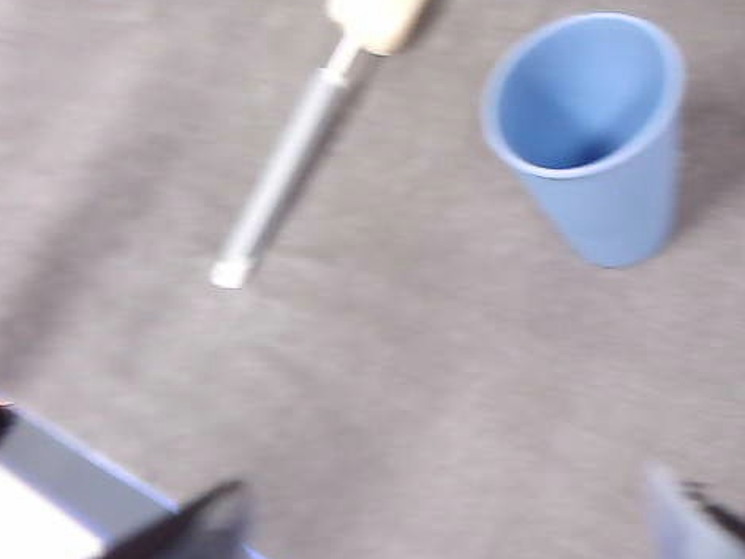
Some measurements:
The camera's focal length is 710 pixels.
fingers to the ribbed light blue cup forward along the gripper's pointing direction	26.9 cm
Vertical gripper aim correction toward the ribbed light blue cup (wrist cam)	up
